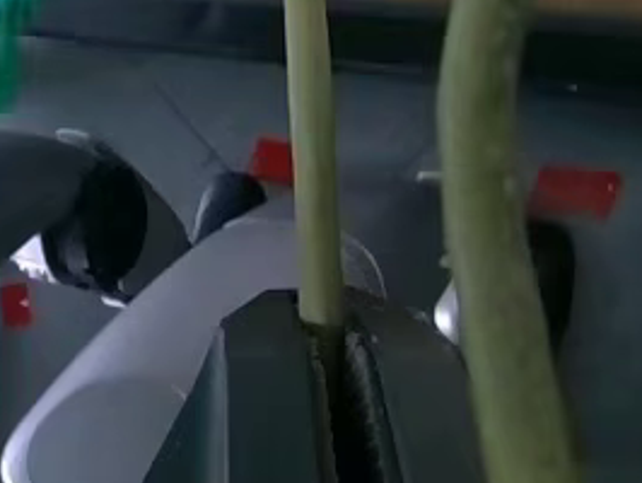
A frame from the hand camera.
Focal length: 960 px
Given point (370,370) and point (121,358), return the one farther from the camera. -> point (121,358)
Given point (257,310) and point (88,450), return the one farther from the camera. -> point (88,450)
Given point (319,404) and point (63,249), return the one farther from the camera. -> point (63,249)
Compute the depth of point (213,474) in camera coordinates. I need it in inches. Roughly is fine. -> approximately 3 inches
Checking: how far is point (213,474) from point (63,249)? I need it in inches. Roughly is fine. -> approximately 23 inches
